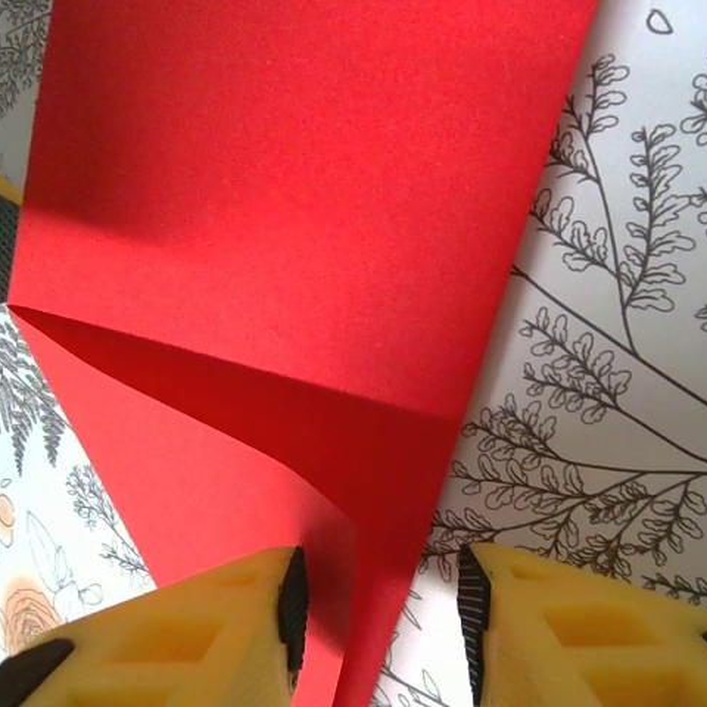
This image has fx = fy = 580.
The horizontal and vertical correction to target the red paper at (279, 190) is 2 centimetres left and 5 centimetres up.
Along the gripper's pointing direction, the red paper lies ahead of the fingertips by 4 centimetres.
